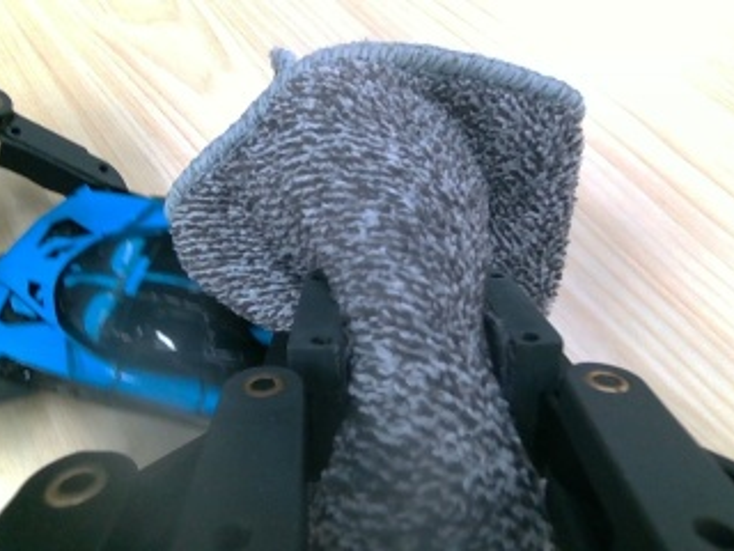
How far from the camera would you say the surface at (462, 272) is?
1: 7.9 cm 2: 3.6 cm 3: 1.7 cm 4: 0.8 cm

1

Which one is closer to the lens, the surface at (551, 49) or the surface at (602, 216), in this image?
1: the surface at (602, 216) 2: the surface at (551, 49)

1

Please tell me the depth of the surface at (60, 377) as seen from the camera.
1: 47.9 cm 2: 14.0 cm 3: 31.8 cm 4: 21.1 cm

2

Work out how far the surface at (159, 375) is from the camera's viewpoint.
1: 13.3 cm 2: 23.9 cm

1

